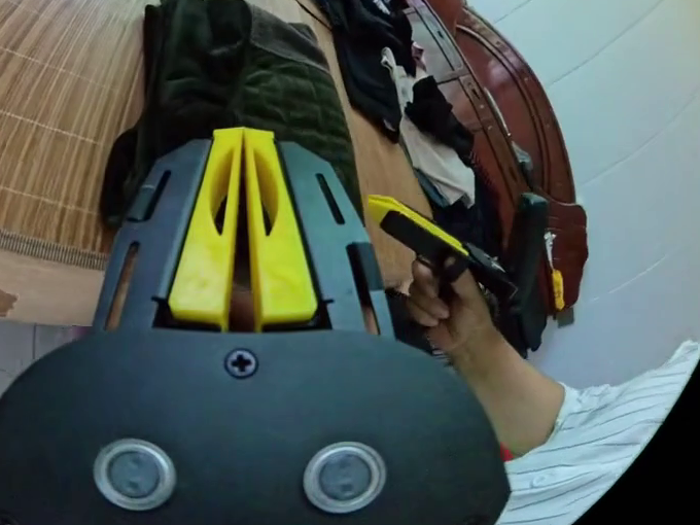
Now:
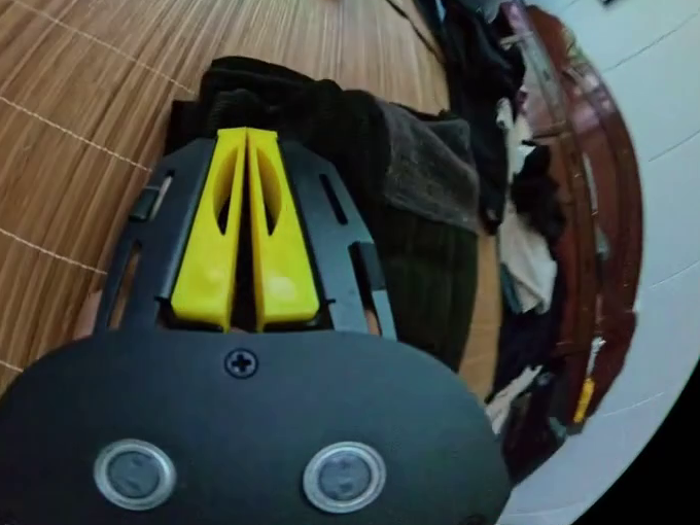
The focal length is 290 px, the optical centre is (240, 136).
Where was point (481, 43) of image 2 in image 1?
[358, 9]
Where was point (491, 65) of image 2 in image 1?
[371, 24]
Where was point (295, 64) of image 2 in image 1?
hidden
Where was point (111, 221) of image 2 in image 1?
[135, 79]
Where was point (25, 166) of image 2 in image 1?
[90, 56]
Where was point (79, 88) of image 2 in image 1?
[109, 27]
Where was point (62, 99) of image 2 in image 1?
[102, 31]
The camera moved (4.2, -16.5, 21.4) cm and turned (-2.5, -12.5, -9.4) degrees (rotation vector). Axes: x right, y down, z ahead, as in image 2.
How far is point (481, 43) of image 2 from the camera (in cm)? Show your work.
Same point in image 1: (358, 9)
Lens distortion: too large to triangulate
Depth ~ 63.2 cm
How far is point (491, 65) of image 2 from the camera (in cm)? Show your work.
Same point in image 1: (371, 24)
Lens distortion: too large to triangulate
Depth ~ 64.3 cm
